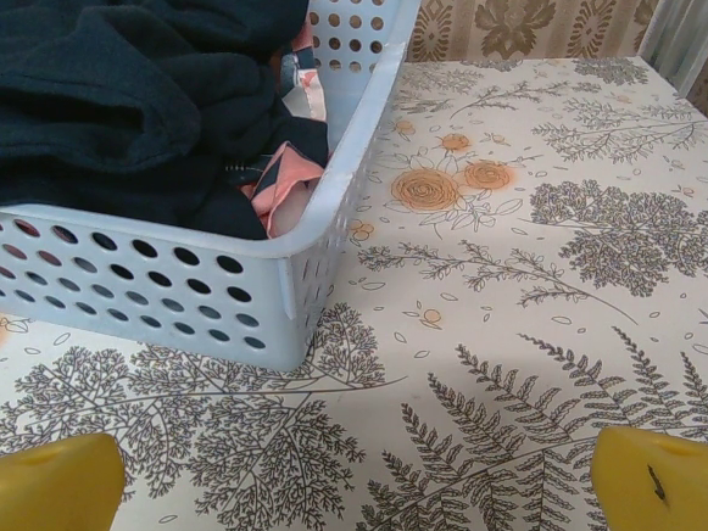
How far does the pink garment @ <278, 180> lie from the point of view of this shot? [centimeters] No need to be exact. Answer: 21 cm
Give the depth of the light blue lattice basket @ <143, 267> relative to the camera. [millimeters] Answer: 159 mm
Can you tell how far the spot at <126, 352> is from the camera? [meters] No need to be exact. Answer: 0.20 m
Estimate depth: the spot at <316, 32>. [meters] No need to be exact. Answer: 0.32 m
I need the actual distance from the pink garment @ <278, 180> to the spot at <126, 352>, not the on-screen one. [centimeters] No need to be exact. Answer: 10 cm
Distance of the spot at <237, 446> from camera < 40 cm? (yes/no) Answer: Yes
